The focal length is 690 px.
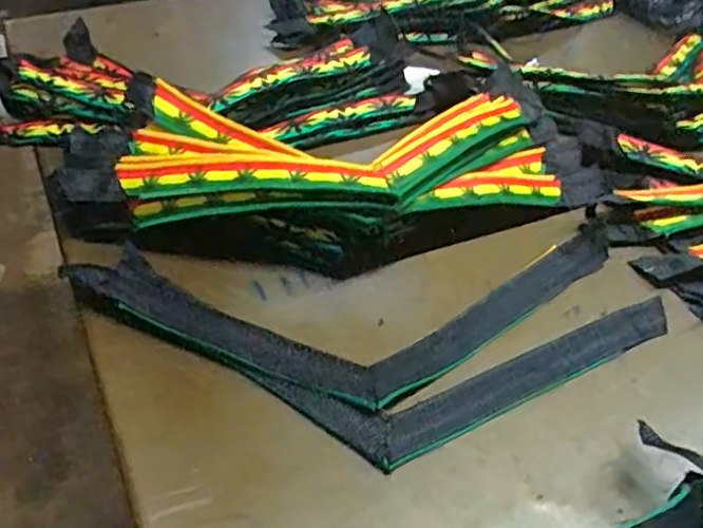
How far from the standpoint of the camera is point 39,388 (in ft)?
3.926

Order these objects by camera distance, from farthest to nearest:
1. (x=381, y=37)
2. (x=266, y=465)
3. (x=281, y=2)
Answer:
(x=281, y=2)
(x=381, y=37)
(x=266, y=465)

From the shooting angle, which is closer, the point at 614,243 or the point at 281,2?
the point at 614,243

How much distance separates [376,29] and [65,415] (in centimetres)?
85.2

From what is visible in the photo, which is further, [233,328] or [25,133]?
[25,133]

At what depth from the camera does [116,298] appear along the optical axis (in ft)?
1.355

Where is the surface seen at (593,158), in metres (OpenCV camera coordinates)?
(0.189, -0.082, 0.539)

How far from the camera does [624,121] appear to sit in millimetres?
576

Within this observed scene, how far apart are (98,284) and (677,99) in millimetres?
464

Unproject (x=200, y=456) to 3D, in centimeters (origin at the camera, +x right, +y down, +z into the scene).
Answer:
(-7.8, 9.9, 35.7)

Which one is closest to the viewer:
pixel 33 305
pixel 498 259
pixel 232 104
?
pixel 498 259

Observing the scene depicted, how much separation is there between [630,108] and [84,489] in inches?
37.08

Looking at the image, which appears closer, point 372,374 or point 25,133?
point 372,374

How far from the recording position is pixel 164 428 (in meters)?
0.368

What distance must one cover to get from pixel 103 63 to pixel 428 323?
378mm

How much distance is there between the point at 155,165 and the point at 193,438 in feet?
0.589

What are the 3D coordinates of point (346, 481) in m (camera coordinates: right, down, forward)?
(-0.002, 0.110, 0.351)

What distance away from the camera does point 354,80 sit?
0.591 meters

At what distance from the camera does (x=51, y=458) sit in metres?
1.102

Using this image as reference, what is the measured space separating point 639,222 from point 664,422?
0.525ft

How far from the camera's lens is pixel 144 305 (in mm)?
412

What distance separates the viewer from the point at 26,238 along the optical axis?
4.894ft

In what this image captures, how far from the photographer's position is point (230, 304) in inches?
16.77
